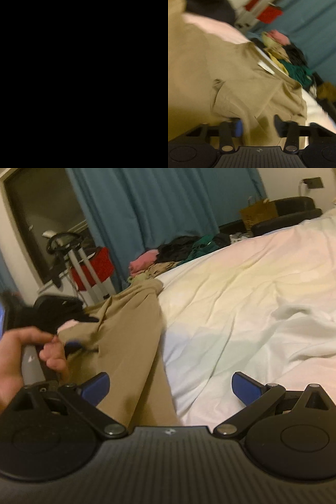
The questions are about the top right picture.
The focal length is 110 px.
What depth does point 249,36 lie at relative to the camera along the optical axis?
105.9 cm

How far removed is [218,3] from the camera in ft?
0.832

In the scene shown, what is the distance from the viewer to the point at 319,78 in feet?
4.551

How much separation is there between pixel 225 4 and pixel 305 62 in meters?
1.047

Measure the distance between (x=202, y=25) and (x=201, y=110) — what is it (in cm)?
21.6

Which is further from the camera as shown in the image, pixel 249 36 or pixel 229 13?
pixel 249 36

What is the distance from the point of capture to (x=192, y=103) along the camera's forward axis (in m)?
0.121

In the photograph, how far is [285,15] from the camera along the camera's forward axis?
1.024 metres

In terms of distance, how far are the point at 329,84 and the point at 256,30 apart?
1186mm

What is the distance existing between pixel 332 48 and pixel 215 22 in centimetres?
150.3

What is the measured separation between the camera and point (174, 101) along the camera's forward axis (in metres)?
0.108

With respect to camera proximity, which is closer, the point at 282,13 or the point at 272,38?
the point at 282,13

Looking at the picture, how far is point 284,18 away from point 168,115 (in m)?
1.320

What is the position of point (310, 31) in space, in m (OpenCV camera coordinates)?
(0.699, -0.653, 1.090)

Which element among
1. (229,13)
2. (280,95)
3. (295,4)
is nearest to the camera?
(280,95)

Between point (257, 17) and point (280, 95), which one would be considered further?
point (257, 17)

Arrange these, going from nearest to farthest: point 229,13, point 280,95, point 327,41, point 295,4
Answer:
1. point 280,95
2. point 229,13
3. point 295,4
4. point 327,41

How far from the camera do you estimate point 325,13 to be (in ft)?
2.871

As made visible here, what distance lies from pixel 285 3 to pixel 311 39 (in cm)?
54.7

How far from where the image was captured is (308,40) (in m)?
1.170

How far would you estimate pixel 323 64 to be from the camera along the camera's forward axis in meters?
1.317

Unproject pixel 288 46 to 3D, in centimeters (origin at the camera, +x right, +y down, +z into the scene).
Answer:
(38.1, -40.2, 105.7)

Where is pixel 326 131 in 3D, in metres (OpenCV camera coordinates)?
(0.061, 0.039, 0.068)
